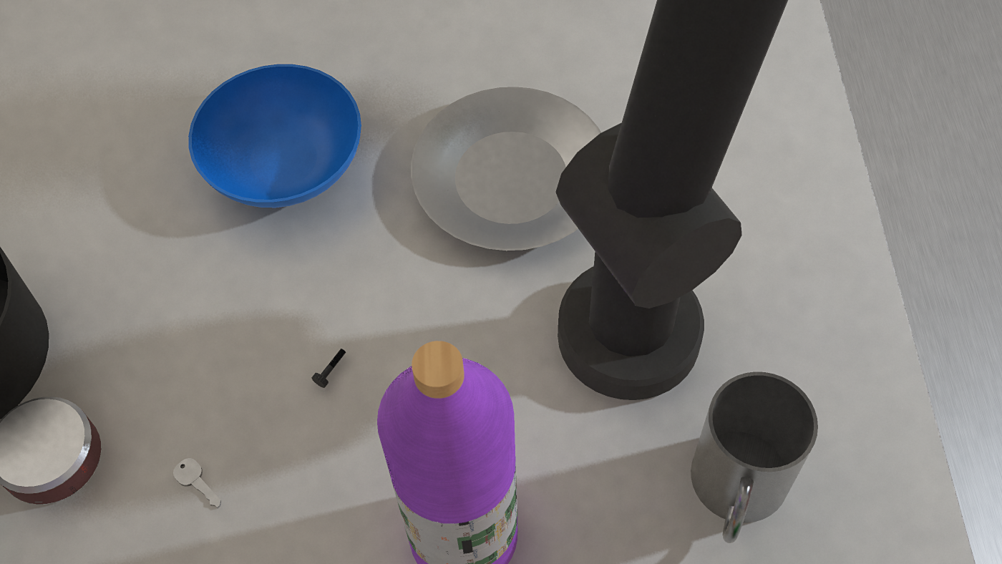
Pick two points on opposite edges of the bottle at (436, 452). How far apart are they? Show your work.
True size ≈ 8.4 cm
Endpoints: (384, 455), (515, 450)
Size in the image = sqrt((515 - 384)^2 + (455 - 450)^2) = 131 px
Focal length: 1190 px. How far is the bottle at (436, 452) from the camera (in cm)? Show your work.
Distance from the camera = focal length * true size / size in the image = 1190 * 8.4 / 131 = 76.3 cm
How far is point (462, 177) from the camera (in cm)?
113.5
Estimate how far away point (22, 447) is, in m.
0.971
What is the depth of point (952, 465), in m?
1.683
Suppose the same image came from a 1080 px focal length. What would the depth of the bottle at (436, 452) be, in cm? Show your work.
Distance from the camera = focal length * true size / size in the image = 1080 * 8.4 / 131 = 69.3 cm
